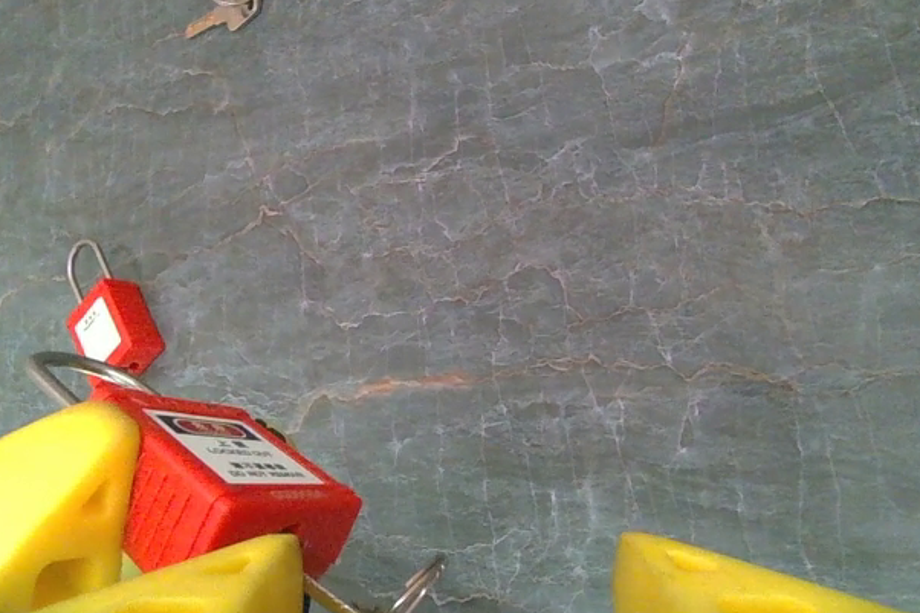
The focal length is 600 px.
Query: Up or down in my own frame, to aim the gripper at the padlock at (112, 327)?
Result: Down.
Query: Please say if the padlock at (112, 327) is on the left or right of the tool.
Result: Left.
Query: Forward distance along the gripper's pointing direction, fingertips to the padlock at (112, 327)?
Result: Roughly 20.4 centimetres.
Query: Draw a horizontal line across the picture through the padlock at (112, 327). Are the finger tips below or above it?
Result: Below.
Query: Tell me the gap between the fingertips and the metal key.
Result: Roughly 30.4 centimetres.
